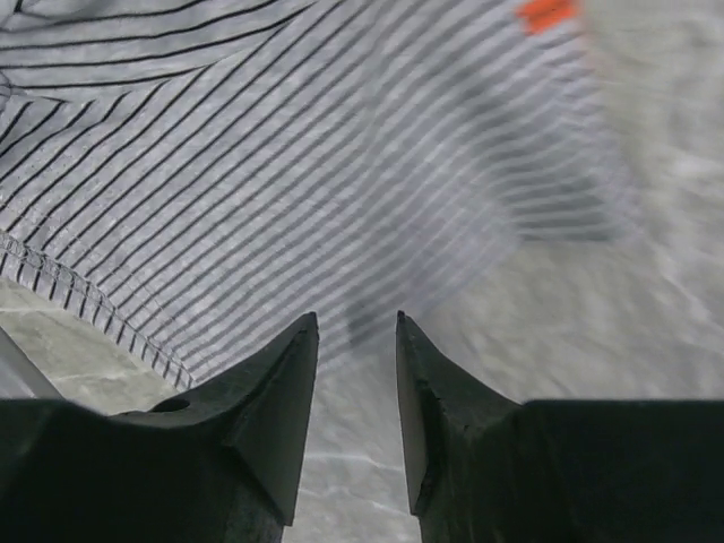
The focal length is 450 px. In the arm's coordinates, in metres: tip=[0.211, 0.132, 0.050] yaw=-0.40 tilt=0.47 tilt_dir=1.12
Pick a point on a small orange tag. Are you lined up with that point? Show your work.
Small orange tag: at (539, 16)
Going straight down, the gripper lands at: (356, 272)
Error right in the picture ≈ 0.064 m
Error up in the picture ≈ 0.095 m
Picture right, in the arm's axes = (cos(yaw), sin(yaw)) = (cos(-0.40), sin(-0.40)) = (0.921, -0.389)
Picture up, in the arm's axes = (-sin(yaw), cos(yaw)) = (0.389, 0.921)
Move = error right · picture right + error up · picture up = 0.064 · (0.921, -0.389) + 0.095 · (0.389, 0.921) = (0.096, 0.063) m
New position = tip + move = (0.211, 0.132) + (0.096, 0.063) = (0.307, 0.195) m
Length of the move = √(0.096² + 0.063²) = 0.115 m
Lined up (within 0.02 m)? 0.115 ≥ 0.02, so no
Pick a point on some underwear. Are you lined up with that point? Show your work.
Underwear: at (224, 169)
Going straight down, the gripper lands at: (356, 272)
Error right in the picture ≈ -0.050 m
Error up in the picture ≈ 0.044 m
Picture right, in the arm's axes = (cos(yaw), sin(yaw)) = (cos(-0.40), sin(-0.40)) = (0.921, -0.389)
Picture up, in the arm's axes = (-sin(yaw), cos(yaw)) = (0.389, 0.921)
Move = error right · picture right + error up · picture up = -0.050 · (0.921, -0.389) + 0.044 · (0.389, 0.921) = (-0.029, 0.060) m
New position = tip + move = (0.211, 0.132) + (-0.029, 0.060) = (0.182, 0.192) m
Length of the move = √((-0.029)² + 0.060²) = 0.067 m
Lined up (within 0.02 m)? 0.067 ≥ 0.02, so no
